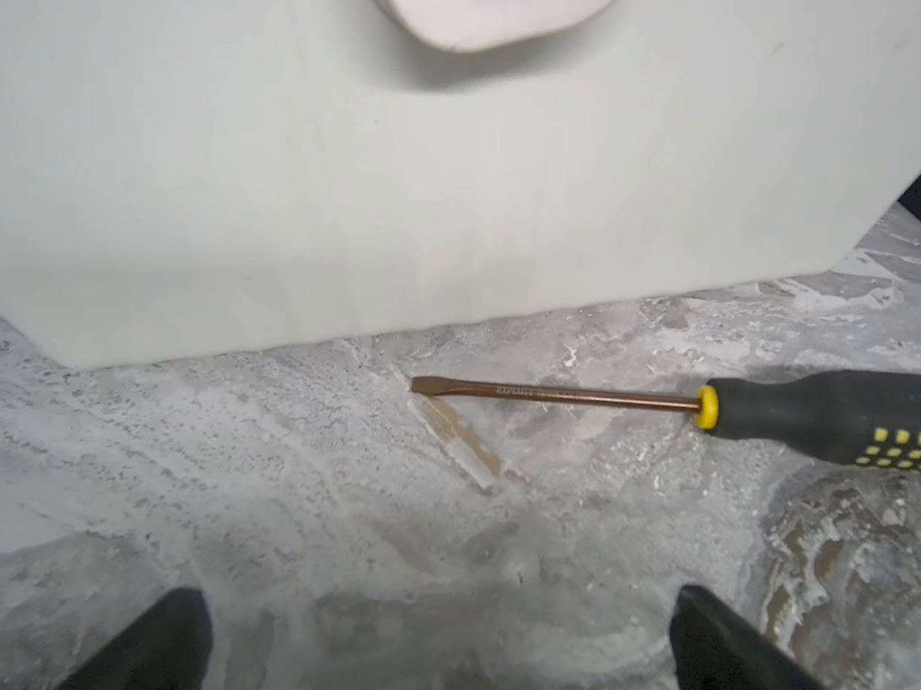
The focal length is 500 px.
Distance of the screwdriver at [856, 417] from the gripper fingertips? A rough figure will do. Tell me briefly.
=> From the end effector fingertips to the screwdriver at [856, 417] it is 5 inches.
